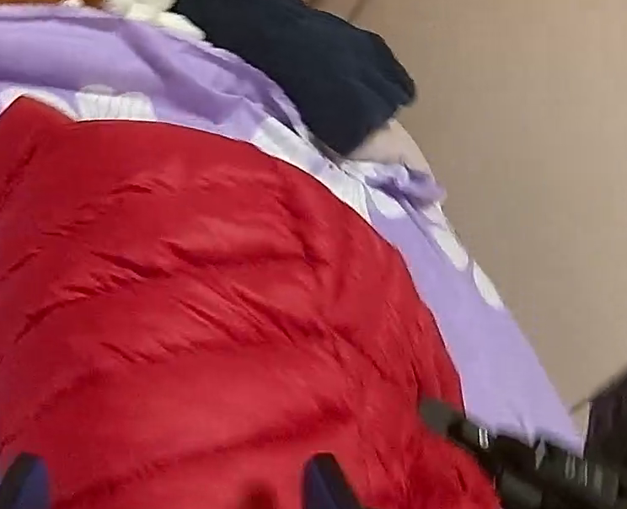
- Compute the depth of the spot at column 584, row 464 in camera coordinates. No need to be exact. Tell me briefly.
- Close to 0.2m.
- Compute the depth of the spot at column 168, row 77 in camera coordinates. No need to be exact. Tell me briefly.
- Close to 0.6m.
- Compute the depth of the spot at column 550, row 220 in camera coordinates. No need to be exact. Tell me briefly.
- Close to 1.3m.
